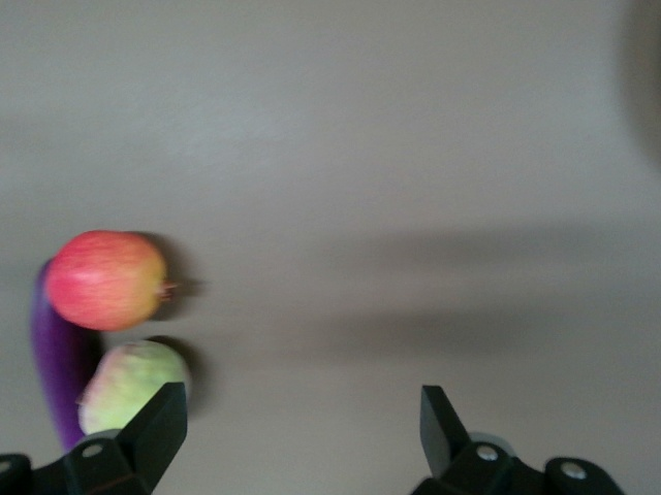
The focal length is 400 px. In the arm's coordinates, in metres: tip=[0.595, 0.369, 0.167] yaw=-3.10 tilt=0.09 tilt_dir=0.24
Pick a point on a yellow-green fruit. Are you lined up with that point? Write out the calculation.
Yellow-green fruit: pixel (131, 371)
Where the gripper would land: (336, 292)
Offset right in the picture ~ -0.150 m
Offset up in the picture ~ -0.048 m
Picture right, in the arm's axes = (cos(yaw), sin(yaw)) = (cos(-3.10), sin(-3.10)) = (-0.999, -0.042)
Picture up, in the arm's axes = (-sin(yaw), cos(yaw)) = (0.042, -0.999)
Move = offset right * picture right + offset up * picture up = -0.150 * (-0.999, -0.042) + (-0.048) * (0.042, -0.999) = (0.148, 0.054) m
Target = tip + move = (0.595, 0.369) + (0.148, 0.054) = (0.743, 0.423) m
Length of the move = sqrt(0.148**2 + 0.054**2) = 0.158 m
Lined up (within 0.02 m)? 0.158 >= 0.02, so no
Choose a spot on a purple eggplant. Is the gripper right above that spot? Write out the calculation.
Purple eggplant: pixel (67, 351)
Where the gripper would land: (336, 292)
Offset right in the picture ~ -0.219 m
Offset up in the picture ~ -0.042 m
Picture right, in the arm's axes = (cos(yaw), sin(yaw)) = (cos(-3.10), sin(-3.10)) = (-0.999, -0.042)
Picture up, in the arm's axes = (-sin(yaw), cos(yaw)) = (0.042, -0.999)
Move = offset right * picture right + offset up * picture up = -0.219 * (-0.999, -0.042) + (-0.042) * (0.042, -0.999) = (0.217, 0.051) m
Target = tip + move = (0.595, 0.369) + (0.217, 0.051) = (0.812, 0.420) m
Length of the move = sqrt(0.217**2 + 0.051**2) = 0.223 m
Lined up (within 0.02 m)? 0.223 >= 0.02, so no
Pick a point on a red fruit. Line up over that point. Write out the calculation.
Red fruit: pixel (106, 284)
Where the gripper would land: (336, 292)
Offset right in the picture ~ -0.156 m
Offset up in the picture ~ 0.022 m
Picture right, in the arm's axes = (cos(yaw), sin(yaw)) = (cos(-3.10), sin(-3.10)) = (-0.999, -0.042)
Picture up, in the arm's axes = (-sin(yaw), cos(yaw)) = (0.042, -0.999)
Move = offset right * picture right + offset up * picture up = -0.156 * (-0.999, -0.042) + 0.022 * (0.042, -0.999) = (0.157, -0.015) m
Target = tip + move = (0.595, 0.369) + (0.157, -0.015) = (0.752, 0.354) m
Length of the move = sqrt(0.157**2 + (-0.015)**2) = 0.158 m
Lined up before the move (within 0.02 m)? 0.158 >= 0.02, so no
